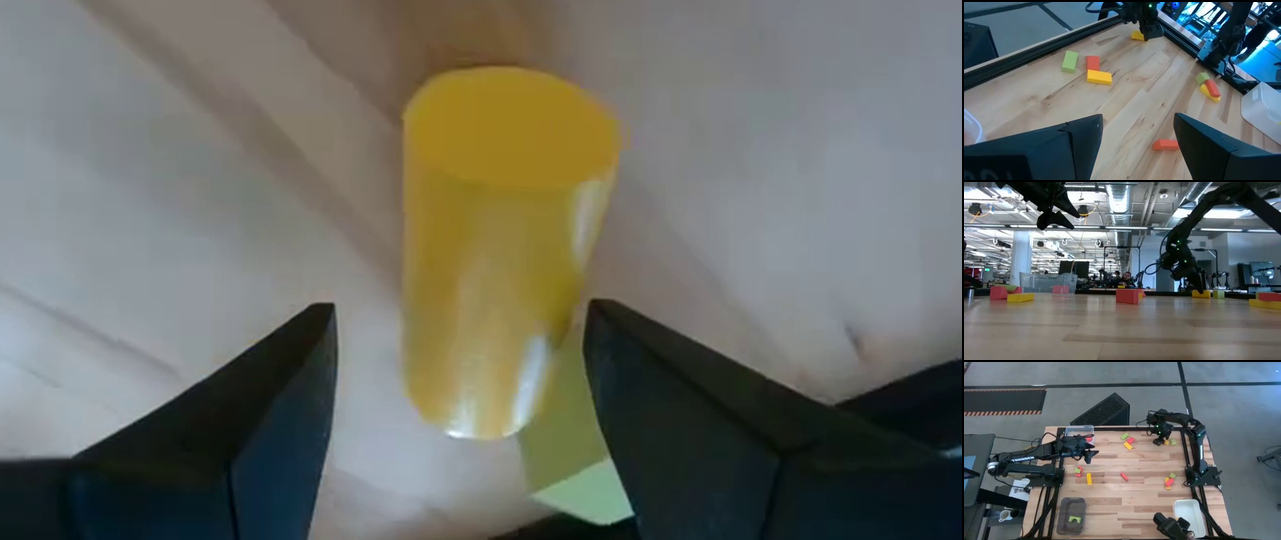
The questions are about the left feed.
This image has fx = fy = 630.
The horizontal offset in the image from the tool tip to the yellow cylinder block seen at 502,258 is 0.3 cm right.
